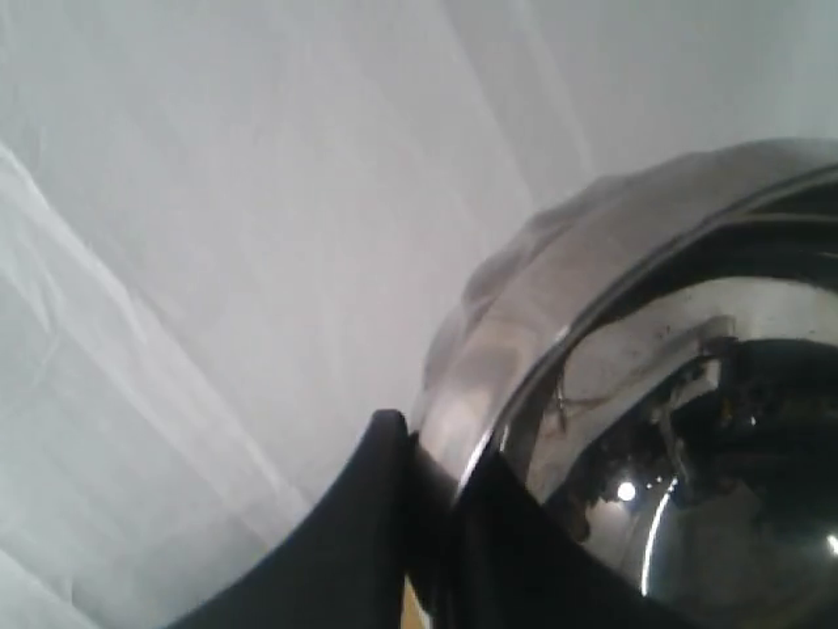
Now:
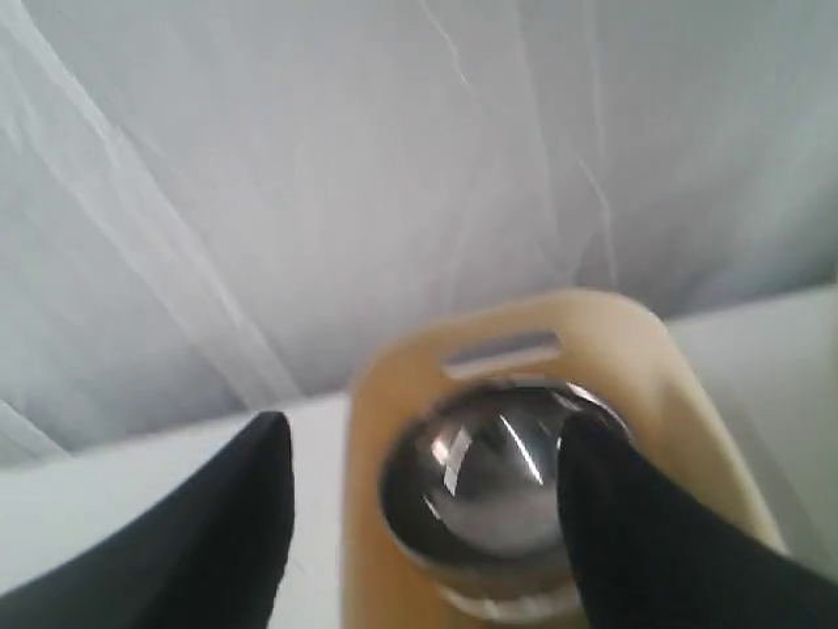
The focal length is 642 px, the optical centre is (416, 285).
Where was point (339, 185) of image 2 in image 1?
[367, 340]
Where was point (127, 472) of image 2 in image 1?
out of view
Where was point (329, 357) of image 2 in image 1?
hidden
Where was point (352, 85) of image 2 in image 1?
[370, 241]
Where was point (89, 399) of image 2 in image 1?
[126, 586]
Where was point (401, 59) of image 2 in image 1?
[415, 211]
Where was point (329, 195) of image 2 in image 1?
[357, 351]
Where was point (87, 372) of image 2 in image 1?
[122, 557]
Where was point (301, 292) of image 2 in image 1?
[338, 456]
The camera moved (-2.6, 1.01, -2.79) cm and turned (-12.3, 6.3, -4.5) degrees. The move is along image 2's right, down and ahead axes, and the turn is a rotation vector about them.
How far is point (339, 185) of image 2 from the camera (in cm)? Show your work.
In image 1: (367, 340)
Lens distortion: small
Without the rotation = (367, 340) rotated by (12.3, -6.3, 4.5) degrees = (296, 194)
Disparity in x = 296 - 339 = -43 px
Pixels from centre = 296 - 416 = -120 px
Depth = (focal length * move right - pixels from centre * move ahead) / disparity = (642 * (-2.6) - (-120) * (-2.79)) / (-43) = (-1669.2 - 334.8) / (-43) = -2004 / (-43) = 46.6 cm
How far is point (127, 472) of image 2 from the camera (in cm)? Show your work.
In image 1: out of view, so can't triangulate
Depth by eye ~ 56.1 cm
